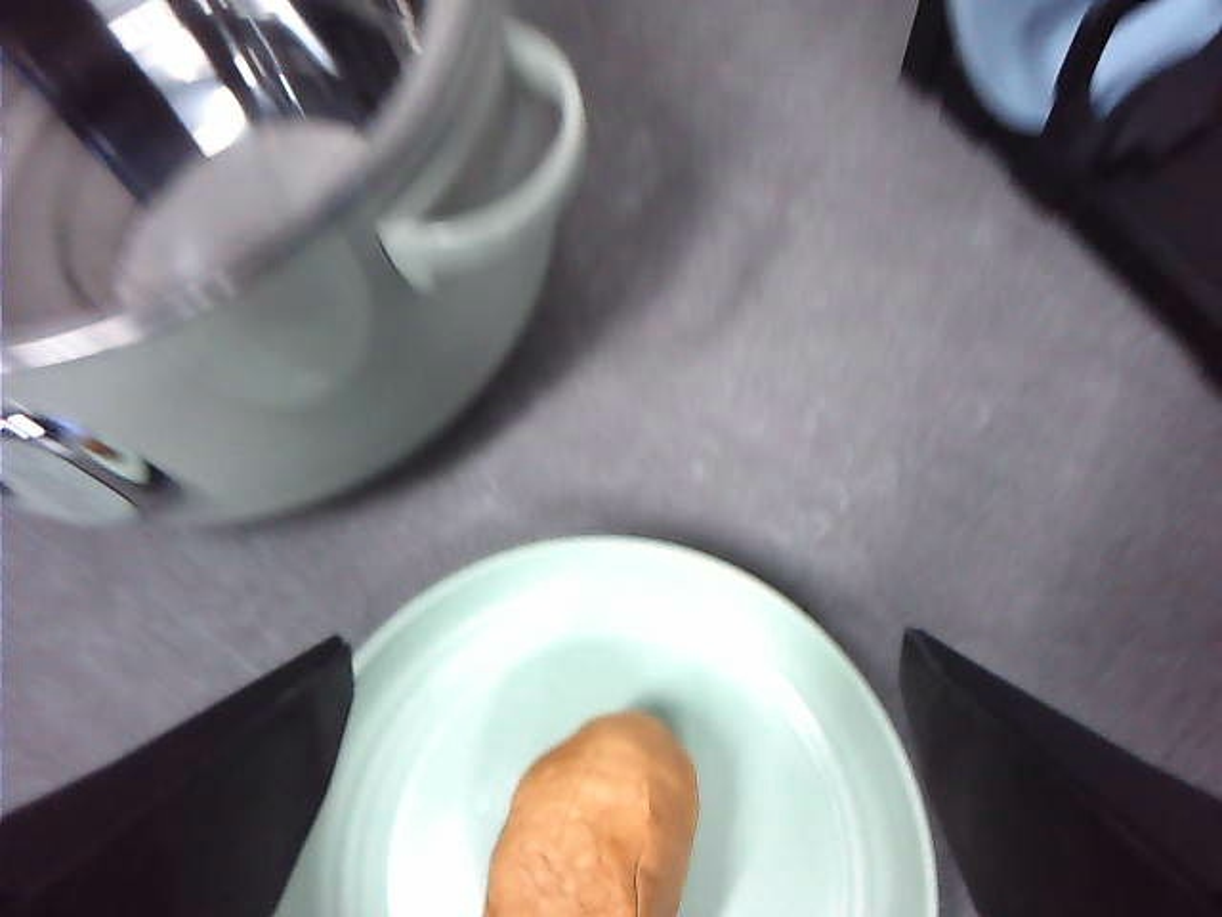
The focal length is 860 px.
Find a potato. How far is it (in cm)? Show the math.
Location: (600, 830)
Endpoints: (510, 814), (695, 814)
Apparent size = 695 - 510 = 185 px
True size ≈ 5.3 cm
Depth = focal length * true size / apparent size = 860 * 5.3 / 185 = 24.6 cm
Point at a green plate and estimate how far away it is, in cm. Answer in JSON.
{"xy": [554, 635], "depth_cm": 29.9}
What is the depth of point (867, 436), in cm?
32.5
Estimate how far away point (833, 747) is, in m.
0.277
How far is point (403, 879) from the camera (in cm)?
27.8
